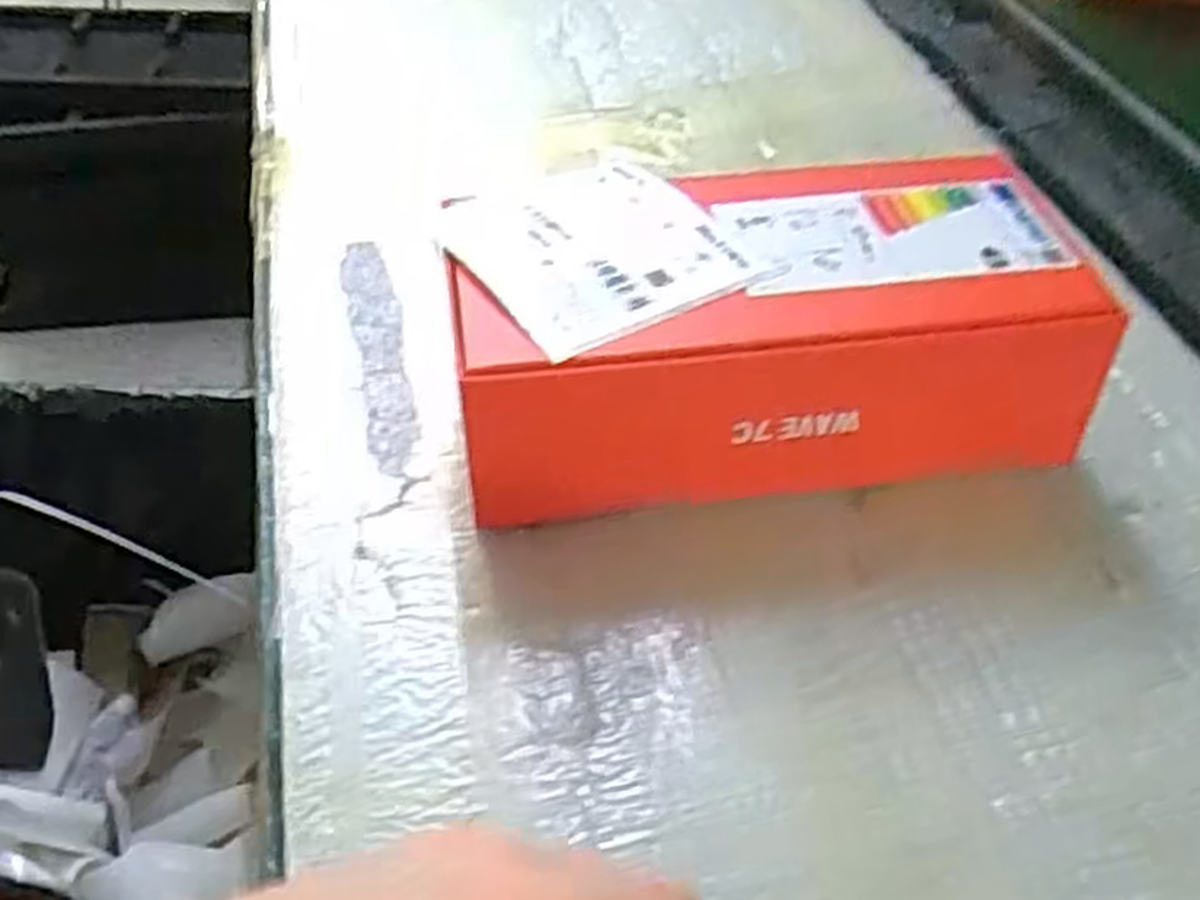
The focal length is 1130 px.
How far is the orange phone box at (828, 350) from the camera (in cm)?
34.1
